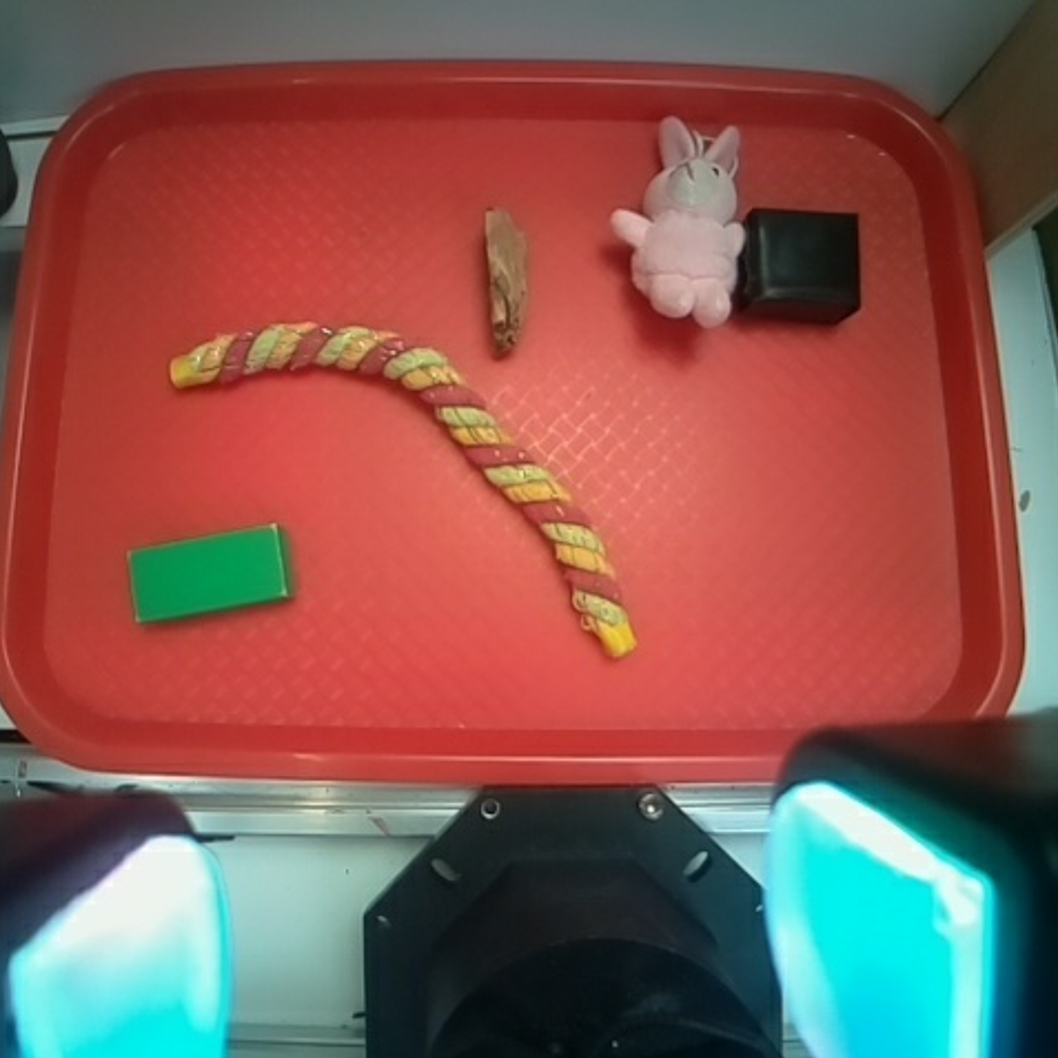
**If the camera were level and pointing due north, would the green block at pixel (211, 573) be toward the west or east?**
west

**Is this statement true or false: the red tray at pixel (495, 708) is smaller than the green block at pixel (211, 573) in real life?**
false

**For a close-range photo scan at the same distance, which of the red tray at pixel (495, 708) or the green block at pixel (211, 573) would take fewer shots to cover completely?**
the green block

